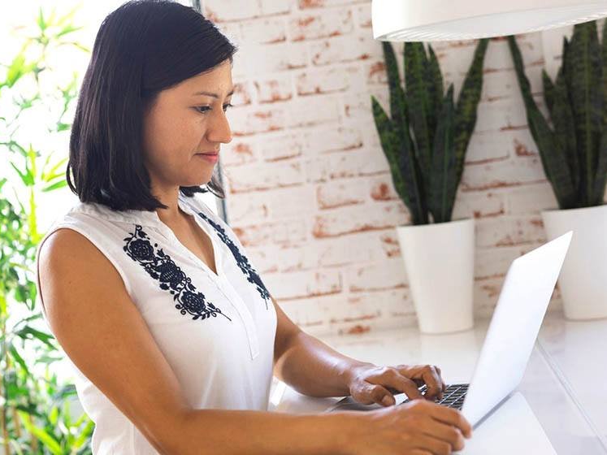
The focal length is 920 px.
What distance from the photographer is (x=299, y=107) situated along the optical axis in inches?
127

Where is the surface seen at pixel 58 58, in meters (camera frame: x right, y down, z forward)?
(-0.94, -0.64, 3.49)

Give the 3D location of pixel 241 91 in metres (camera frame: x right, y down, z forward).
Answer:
(-0.22, -0.48, 3.21)

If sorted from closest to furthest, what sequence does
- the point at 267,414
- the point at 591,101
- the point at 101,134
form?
1. the point at 267,414
2. the point at 101,134
3. the point at 591,101

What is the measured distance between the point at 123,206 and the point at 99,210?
40 millimetres

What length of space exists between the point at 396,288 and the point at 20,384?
137 cm

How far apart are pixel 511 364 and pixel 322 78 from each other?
2028 millimetres

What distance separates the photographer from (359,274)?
3.29m

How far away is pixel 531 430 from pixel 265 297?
0.66 m

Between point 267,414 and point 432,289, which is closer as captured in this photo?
point 267,414

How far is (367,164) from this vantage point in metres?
3.24

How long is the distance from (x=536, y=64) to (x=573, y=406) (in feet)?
5.06

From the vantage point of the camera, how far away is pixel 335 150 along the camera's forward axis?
10.6 feet

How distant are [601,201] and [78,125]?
6.60 feet

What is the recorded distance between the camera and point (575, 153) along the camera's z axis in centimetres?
305

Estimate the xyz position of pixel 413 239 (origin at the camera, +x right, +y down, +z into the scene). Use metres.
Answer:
(0.36, 0.04, 3.05)

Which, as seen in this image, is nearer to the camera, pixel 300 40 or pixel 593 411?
pixel 593 411

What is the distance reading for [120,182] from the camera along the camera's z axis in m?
1.55

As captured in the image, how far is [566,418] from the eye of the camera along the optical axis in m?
1.88

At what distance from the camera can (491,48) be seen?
3190mm

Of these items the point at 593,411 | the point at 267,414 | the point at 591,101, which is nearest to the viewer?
the point at 267,414

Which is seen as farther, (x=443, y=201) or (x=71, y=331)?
(x=443, y=201)

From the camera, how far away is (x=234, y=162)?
10.6ft
